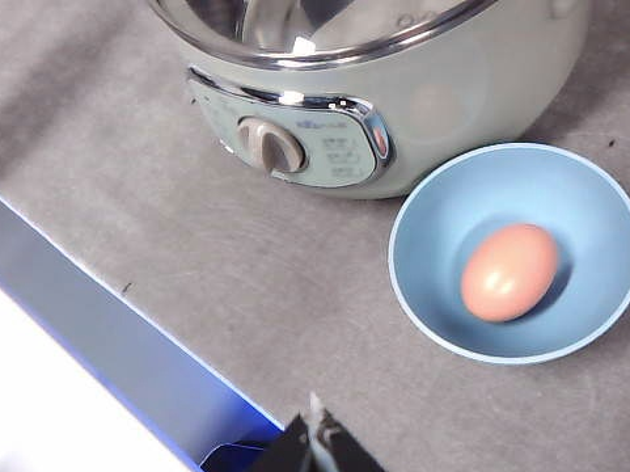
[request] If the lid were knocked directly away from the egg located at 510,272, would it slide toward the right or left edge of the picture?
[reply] left
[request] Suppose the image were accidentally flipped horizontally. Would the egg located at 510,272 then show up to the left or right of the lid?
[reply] left
